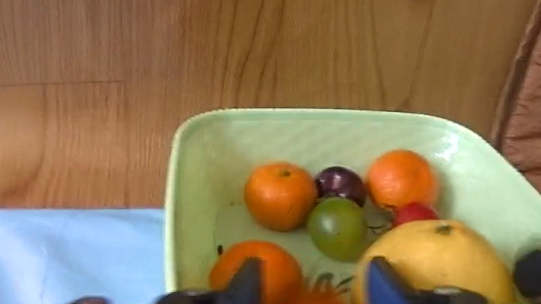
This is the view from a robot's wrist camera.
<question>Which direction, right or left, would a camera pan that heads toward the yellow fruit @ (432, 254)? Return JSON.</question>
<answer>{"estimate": "right"}</answer>
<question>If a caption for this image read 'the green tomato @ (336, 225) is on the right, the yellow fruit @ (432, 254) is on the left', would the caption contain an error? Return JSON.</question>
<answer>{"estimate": "yes"}</answer>
